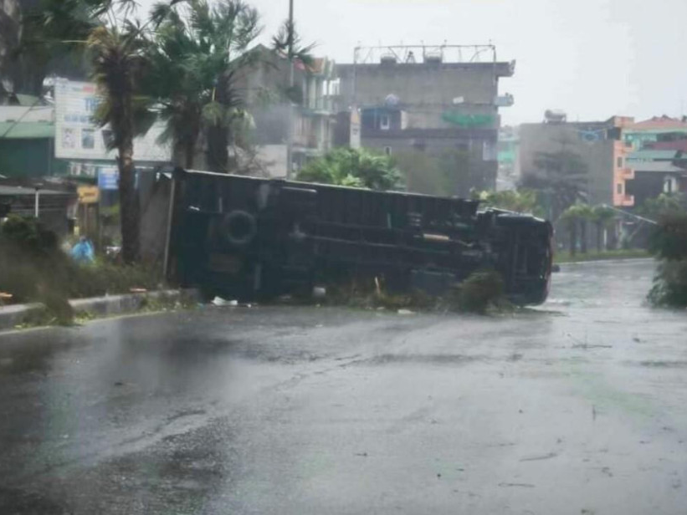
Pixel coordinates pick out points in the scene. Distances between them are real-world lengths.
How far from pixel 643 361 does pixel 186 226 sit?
13.8 meters

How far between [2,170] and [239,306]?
92.1 feet

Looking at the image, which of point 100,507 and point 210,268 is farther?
point 210,268

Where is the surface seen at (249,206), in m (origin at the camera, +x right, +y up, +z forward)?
(-1.96, 1.08, 27.10)

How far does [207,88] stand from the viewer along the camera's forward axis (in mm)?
33014

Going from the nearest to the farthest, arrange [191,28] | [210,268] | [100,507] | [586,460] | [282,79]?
[100,507]
[586,460]
[210,268]
[191,28]
[282,79]

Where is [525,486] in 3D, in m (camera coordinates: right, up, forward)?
(1.09, -1.37, 7.76)

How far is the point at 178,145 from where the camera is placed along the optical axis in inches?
1320

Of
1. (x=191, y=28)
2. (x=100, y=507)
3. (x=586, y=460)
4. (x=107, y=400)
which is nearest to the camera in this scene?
(x=100, y=507)

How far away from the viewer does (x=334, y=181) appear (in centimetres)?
4297

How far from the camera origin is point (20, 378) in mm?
12150

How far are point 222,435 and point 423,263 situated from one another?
1929cm

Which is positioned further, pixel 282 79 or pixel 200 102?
pixel 282 79

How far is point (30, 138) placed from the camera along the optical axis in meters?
51.4

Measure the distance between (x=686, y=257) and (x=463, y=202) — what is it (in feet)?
31.9

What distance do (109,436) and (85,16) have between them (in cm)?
2001

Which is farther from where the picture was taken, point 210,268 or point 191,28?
point 191,28

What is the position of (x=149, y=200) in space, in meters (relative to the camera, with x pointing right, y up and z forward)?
(-4.17, 1.23, 27.75)

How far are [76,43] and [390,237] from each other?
311 inches

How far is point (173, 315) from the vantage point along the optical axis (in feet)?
72.3

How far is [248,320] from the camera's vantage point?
20.8 metres

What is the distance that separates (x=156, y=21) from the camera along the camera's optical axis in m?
30.7

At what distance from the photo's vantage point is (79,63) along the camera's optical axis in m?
27.8
